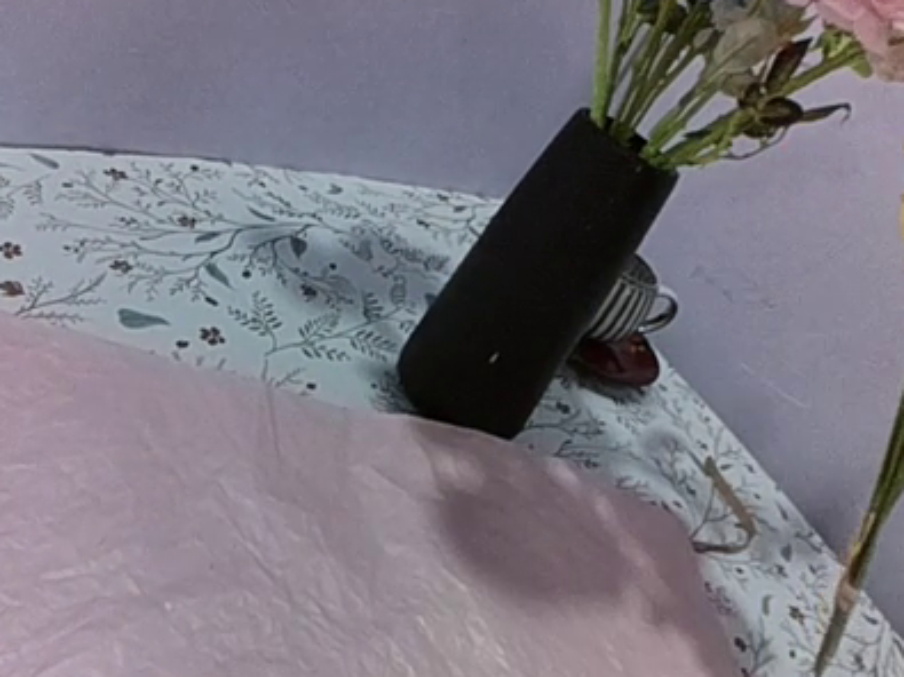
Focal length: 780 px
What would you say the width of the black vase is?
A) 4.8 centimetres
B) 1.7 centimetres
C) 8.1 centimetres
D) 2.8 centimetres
C
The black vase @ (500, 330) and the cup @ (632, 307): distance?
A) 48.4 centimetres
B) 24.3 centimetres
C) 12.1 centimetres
B
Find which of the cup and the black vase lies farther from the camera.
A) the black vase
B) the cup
B
